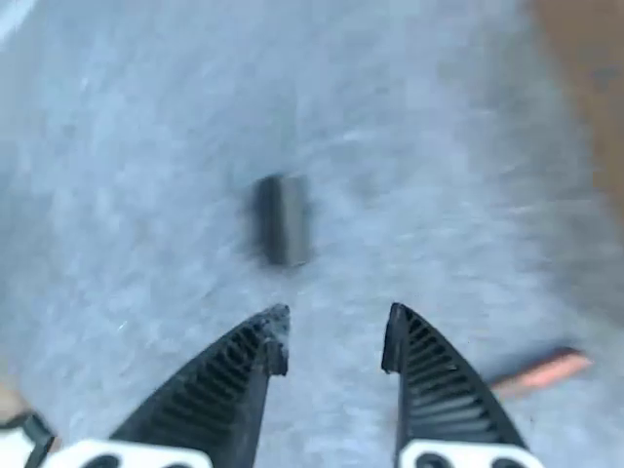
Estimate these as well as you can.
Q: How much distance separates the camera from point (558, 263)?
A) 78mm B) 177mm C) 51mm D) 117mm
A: B
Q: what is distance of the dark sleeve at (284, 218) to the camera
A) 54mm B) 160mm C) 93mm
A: B
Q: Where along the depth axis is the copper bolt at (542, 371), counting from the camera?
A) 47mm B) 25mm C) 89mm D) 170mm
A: D
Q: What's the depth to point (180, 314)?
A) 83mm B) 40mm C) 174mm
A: C
